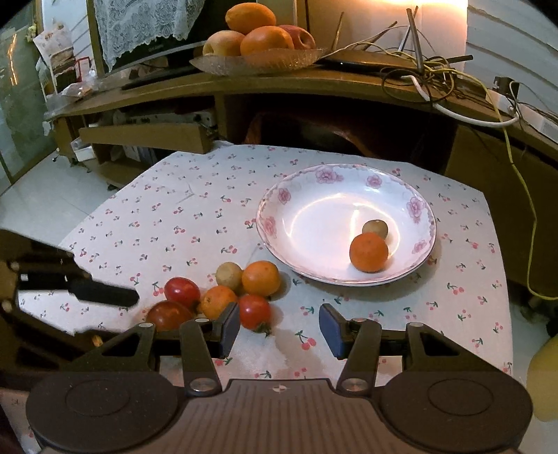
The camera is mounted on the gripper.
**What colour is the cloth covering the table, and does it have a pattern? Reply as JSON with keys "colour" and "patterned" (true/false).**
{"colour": "white", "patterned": true}

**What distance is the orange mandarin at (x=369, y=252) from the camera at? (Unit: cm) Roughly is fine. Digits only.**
21

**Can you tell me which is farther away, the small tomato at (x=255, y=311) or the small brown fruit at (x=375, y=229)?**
small brown fruit

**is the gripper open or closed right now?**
Open

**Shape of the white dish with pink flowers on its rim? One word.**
Oval

